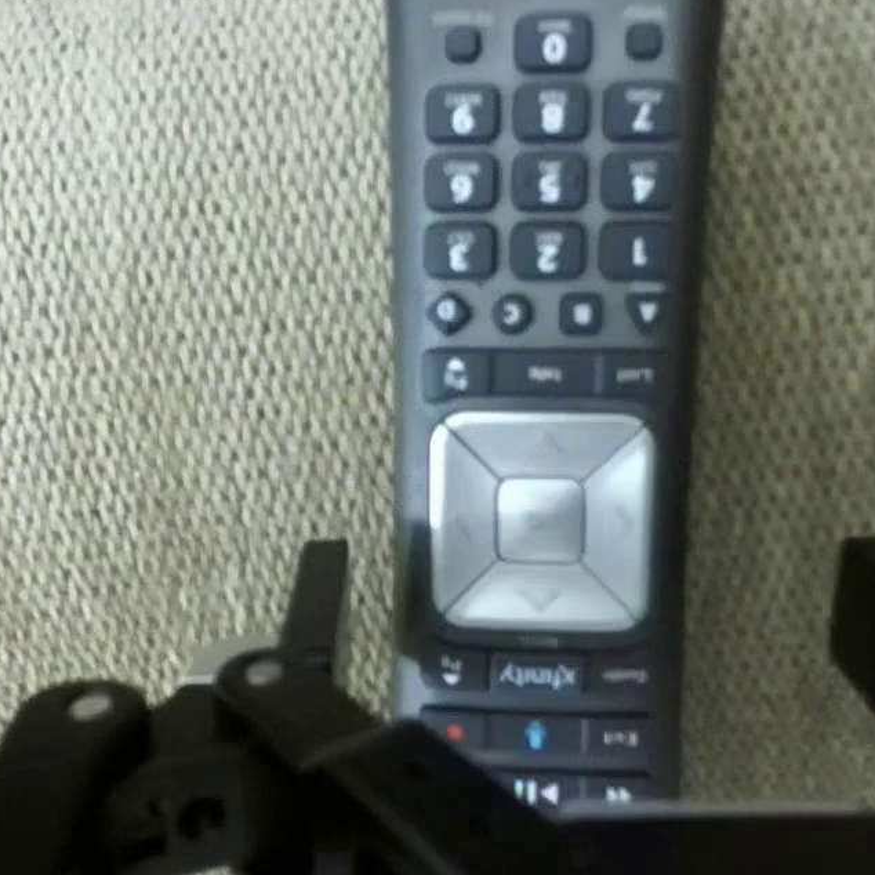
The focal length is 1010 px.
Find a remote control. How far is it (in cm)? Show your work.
Location: (541, 527)
Edges: (395, 377), (694, 377)
Size in the image = 694 - 395 = 299 px
Actual size: about 4.5 cm
Depth = focal length * actual size / size in the image = 1010 * 4.5 / 299 = 15.2 cm
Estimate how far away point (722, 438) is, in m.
0.172
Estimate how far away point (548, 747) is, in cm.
15.8
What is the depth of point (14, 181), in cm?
17.9
